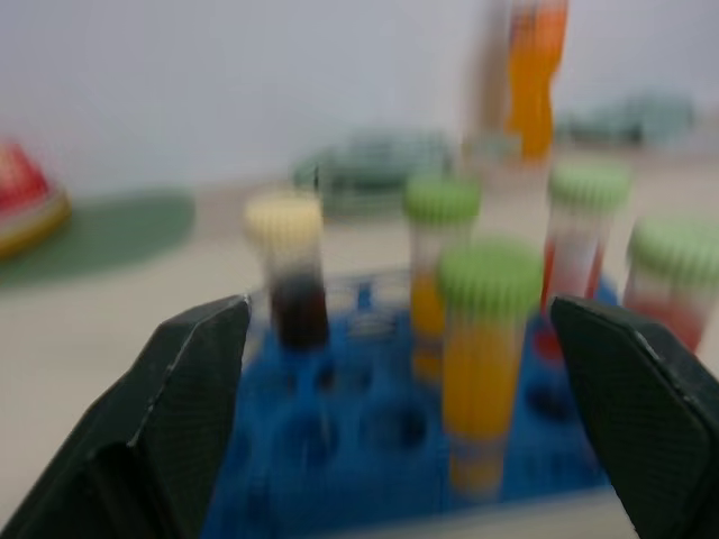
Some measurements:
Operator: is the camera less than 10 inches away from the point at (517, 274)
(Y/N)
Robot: Y
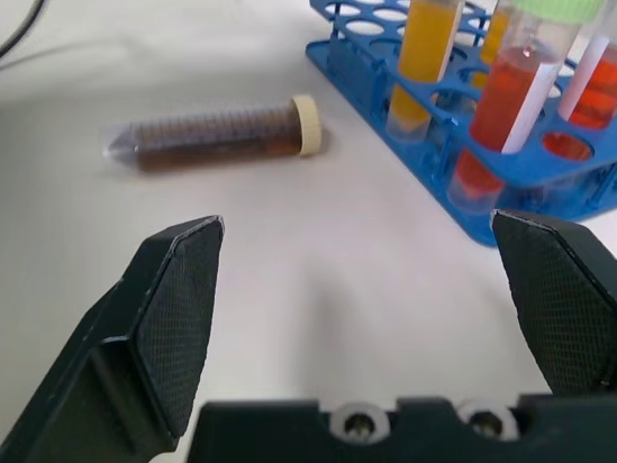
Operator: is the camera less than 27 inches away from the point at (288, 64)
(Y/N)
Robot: Y
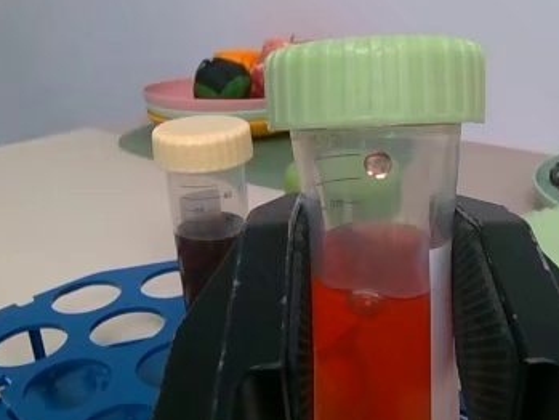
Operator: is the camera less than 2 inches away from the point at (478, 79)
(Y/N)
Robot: N
